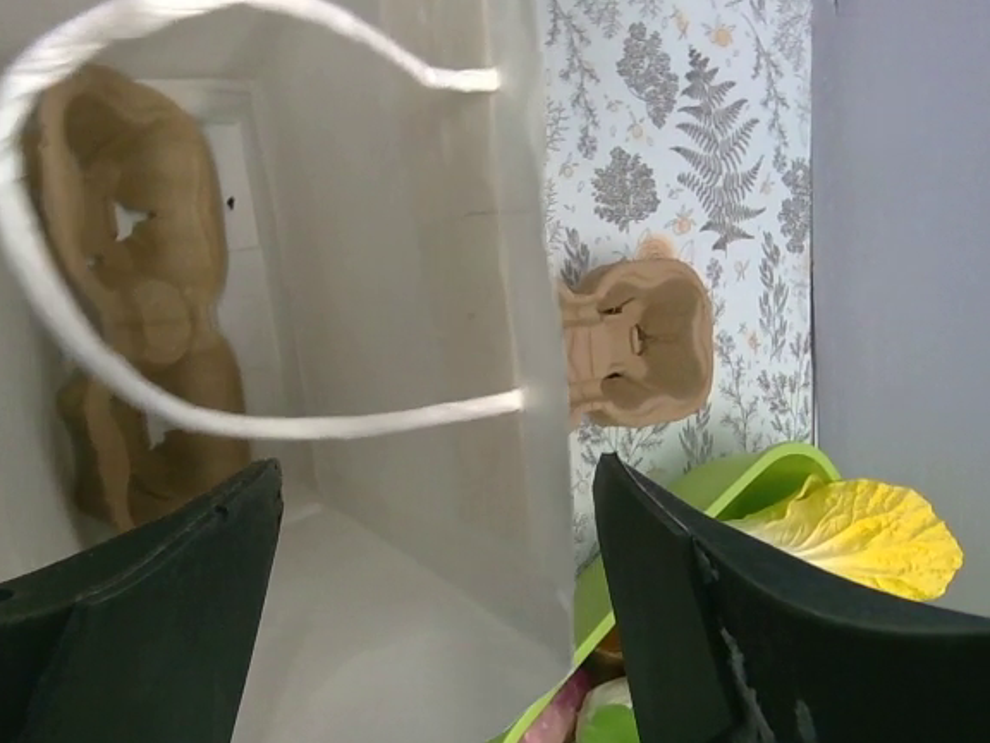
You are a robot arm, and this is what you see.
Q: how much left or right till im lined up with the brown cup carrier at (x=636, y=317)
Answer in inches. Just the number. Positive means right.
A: +5.3
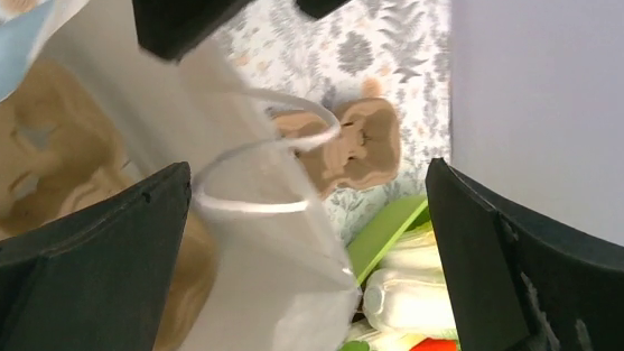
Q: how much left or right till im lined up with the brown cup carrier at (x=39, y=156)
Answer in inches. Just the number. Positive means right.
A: -7.1
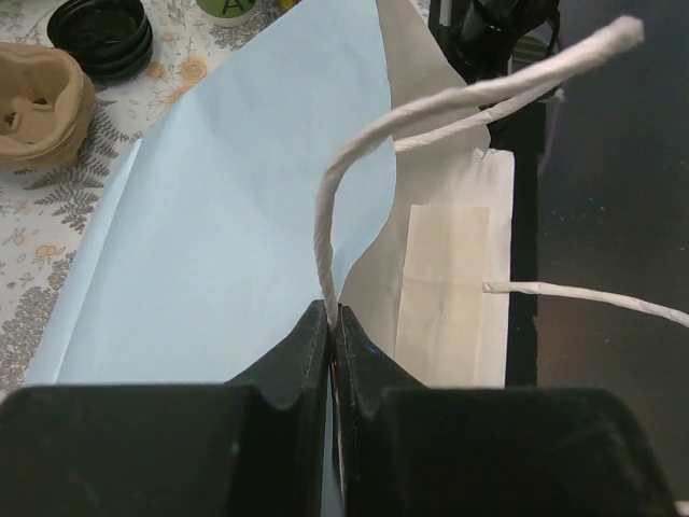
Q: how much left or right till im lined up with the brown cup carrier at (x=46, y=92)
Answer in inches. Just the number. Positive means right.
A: -10.3
